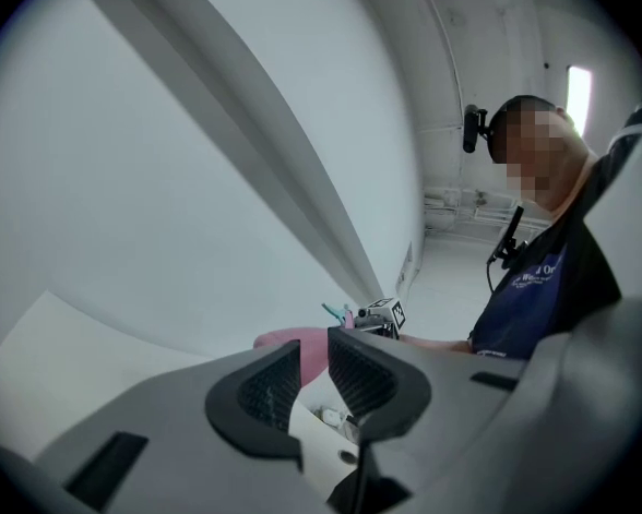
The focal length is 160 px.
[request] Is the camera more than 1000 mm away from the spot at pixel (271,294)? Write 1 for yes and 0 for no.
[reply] 0
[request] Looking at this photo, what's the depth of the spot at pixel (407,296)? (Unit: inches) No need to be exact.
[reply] 91 in
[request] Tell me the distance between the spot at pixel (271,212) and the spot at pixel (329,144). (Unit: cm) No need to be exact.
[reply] 31 cm
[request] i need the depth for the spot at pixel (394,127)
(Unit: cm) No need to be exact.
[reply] 90 cm
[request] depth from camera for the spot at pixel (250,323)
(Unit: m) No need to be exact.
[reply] 0.60 m
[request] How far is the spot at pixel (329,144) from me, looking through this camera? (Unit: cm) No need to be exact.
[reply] 48 cm
